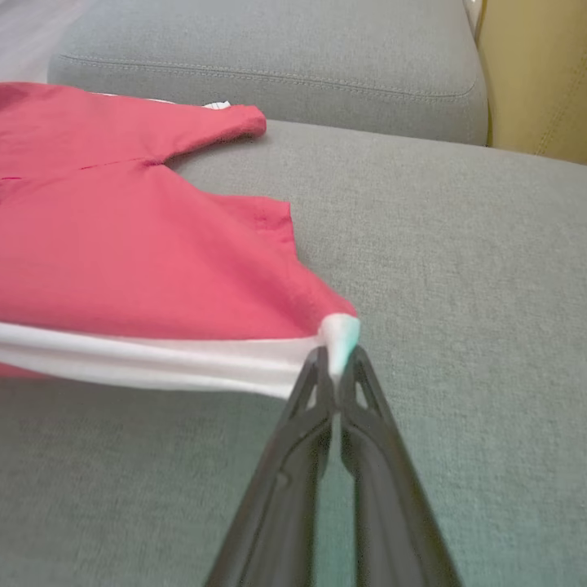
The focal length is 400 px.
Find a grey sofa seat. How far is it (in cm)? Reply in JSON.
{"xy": [351, 63], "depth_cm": 45.8}
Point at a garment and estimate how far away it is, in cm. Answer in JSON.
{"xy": [7, 217], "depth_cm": 20.7}
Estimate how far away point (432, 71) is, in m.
0.475
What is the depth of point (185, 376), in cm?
13.5
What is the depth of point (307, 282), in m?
0.167
